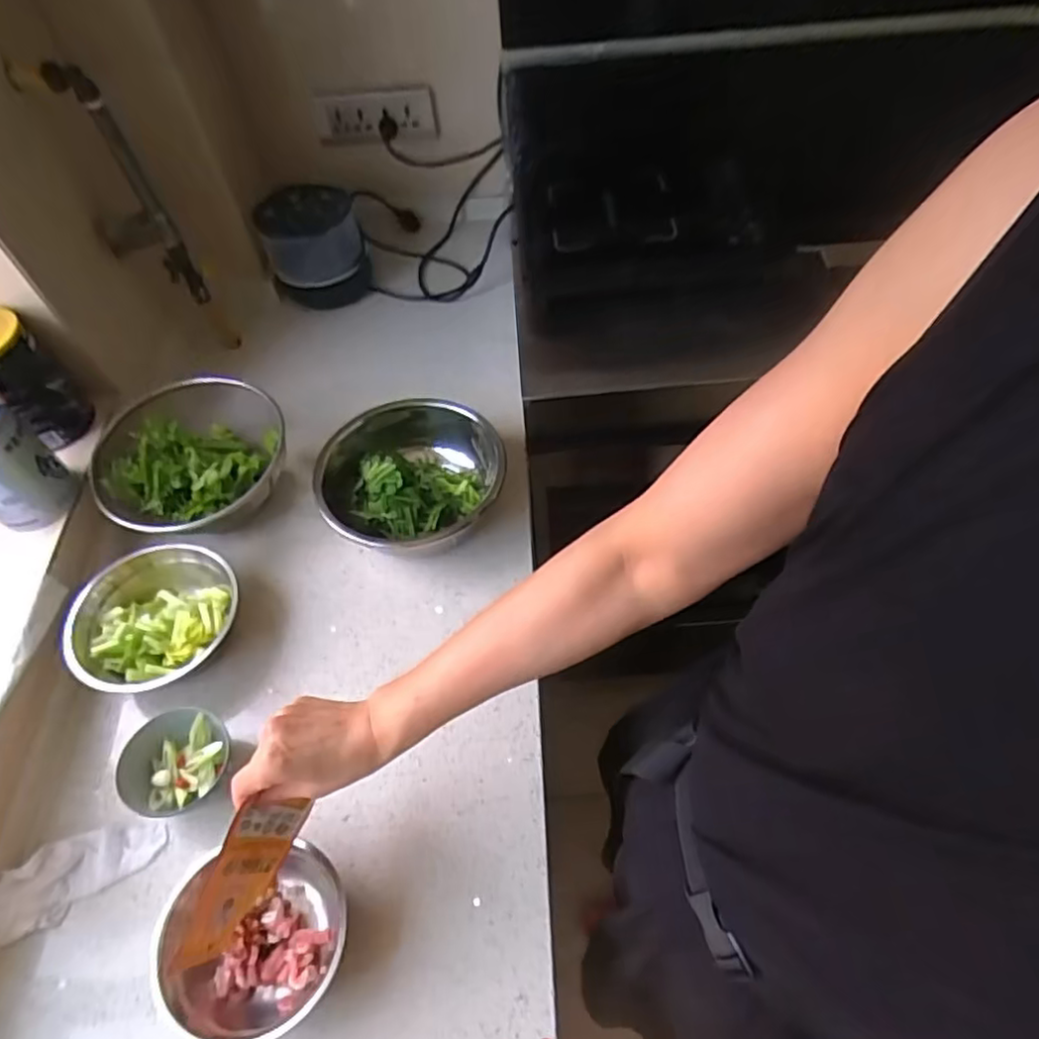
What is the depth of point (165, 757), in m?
0.655
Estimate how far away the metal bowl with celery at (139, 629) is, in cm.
75.4
